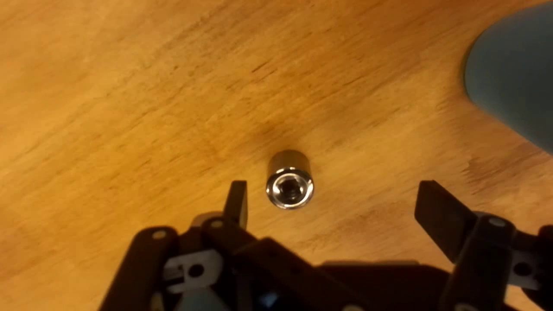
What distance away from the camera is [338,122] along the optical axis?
0.627ft

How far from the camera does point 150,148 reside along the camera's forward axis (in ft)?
0.658

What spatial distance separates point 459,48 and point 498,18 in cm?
2.3

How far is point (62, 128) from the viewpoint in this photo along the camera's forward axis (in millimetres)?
197

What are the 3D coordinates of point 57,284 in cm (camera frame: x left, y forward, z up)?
(16.8, 24.3, -9.8)

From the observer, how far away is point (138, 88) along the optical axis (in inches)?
7.38

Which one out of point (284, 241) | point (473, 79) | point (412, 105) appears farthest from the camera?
point (284, 241)

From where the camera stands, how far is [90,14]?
0.174 meters

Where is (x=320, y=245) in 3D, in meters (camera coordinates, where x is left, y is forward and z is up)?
(-0.030, 0.222, -0.063)

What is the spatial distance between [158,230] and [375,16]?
0.151 meters

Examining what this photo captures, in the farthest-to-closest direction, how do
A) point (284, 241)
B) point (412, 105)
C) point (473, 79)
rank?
point (284, 241), point (412, 105), point (473, 79)

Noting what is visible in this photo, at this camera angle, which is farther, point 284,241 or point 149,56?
point 284,241

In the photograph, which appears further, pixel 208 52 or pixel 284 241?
pixel 284 241

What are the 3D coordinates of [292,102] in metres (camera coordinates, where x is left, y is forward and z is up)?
(-0.009, 0.188, 0.032)

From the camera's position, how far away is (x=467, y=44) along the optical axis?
0.570 feet

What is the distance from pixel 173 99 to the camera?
18.9 centimetres

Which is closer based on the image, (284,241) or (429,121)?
(429,121)

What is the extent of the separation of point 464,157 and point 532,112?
0.260 ft

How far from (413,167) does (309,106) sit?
0.253 ft

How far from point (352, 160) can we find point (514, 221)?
4.59 inches

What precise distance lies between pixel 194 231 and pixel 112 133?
116 mm

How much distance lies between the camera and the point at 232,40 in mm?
176

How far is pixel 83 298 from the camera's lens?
24.6cm
